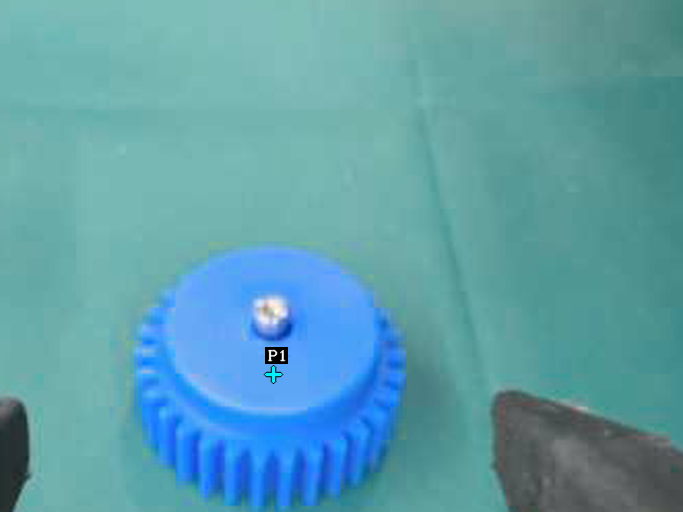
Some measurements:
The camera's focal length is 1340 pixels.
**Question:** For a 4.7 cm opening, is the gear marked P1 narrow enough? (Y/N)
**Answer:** N

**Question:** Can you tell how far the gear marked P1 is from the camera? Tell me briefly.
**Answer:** That's 42 cm.

